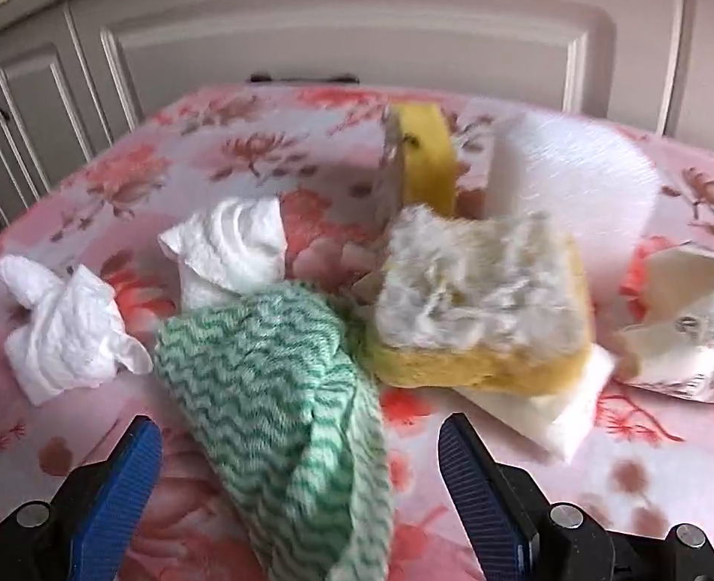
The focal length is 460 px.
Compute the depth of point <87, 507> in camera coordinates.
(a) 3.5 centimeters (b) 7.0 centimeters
(b) 7.0 centimeters
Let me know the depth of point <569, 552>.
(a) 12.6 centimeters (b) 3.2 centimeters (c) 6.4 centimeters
(c) 6.4 centimeters
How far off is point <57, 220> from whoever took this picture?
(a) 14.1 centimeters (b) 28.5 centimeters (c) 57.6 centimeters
(b) 28.5 centimeters
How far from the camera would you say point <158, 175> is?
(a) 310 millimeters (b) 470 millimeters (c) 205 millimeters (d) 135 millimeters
(a) 310 millimeters
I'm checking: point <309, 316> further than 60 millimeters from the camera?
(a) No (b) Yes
(b) Yes
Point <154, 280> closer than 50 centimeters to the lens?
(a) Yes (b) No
(a) Yes
